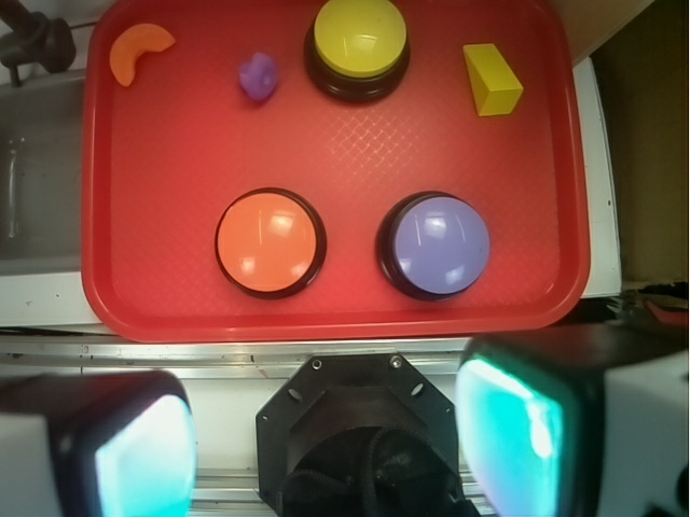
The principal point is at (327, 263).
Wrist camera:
Q: In centimetres, what is the displacement from the camera's optical center to the yellow wedge? Use the axes x right, y down, z forward.
A: [13.2, -14.6, 27.2]
Q: Give the orange crescent's coordinates in the camera frame, in centimetres, with axes x right, y down, z forward.
A: [-15.7, -17.7, 28.1]
